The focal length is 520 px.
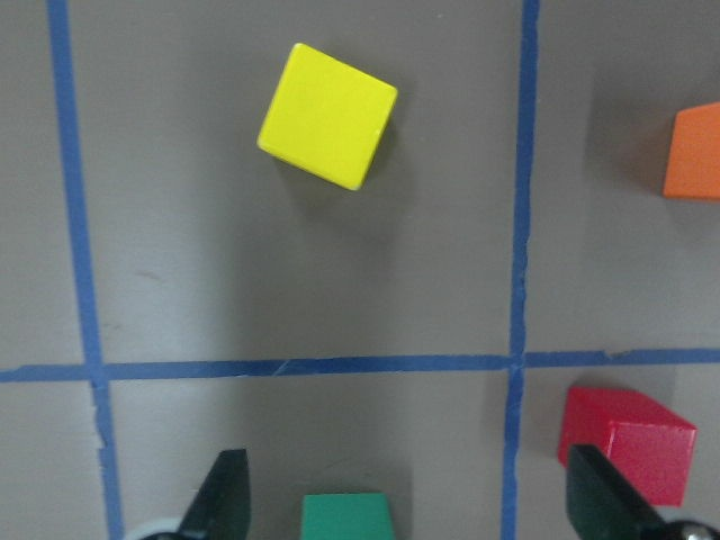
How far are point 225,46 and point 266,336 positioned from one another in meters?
0.171

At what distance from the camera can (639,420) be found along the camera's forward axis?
0.951ft

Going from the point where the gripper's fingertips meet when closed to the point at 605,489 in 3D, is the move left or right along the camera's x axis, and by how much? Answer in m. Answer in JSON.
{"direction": "right", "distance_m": 0.044}

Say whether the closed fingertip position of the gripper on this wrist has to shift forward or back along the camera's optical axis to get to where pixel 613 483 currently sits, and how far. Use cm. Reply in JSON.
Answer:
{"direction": "back", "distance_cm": 3.9}

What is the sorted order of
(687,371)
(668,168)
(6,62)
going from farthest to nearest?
(687,371) > (668,168) > (6,62)

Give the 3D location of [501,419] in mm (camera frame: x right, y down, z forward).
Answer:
(89, 98, 341)

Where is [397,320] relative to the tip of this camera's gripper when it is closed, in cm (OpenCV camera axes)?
(0.9, -2.7, 16.5)

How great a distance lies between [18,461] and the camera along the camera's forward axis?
1.069 feet

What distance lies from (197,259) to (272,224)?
50mm

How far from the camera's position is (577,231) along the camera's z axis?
32.2 centimetres

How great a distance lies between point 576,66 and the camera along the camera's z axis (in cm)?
30.5

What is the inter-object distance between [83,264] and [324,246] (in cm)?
14.3

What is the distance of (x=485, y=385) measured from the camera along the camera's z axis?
33.7 cm

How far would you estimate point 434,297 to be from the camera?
324 millimetres

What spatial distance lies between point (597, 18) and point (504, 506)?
1.031 ft

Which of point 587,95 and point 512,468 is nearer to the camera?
point 587,95

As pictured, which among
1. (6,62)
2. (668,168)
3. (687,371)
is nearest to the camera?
(6,62)

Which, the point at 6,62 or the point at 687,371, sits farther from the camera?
the point at 687,371

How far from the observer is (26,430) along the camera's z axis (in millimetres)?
322

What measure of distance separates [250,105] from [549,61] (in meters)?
0.176

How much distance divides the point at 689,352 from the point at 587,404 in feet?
0.281

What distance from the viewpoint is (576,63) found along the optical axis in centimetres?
30.5

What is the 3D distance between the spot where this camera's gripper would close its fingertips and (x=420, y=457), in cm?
19.5

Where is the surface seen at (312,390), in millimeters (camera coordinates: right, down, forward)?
(-33, 77, 330)

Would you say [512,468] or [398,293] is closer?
[398,293]

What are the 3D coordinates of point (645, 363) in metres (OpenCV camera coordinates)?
(0.184, 0.062, 0.340)

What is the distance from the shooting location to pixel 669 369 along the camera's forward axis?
0.342 metres
